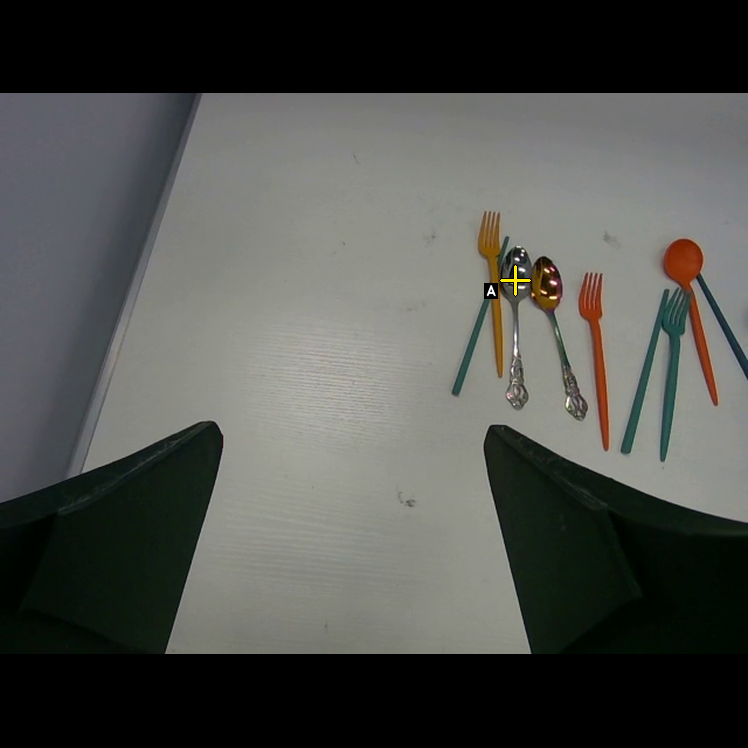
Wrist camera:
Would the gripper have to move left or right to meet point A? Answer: right
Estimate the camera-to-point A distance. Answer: 446 millimeters
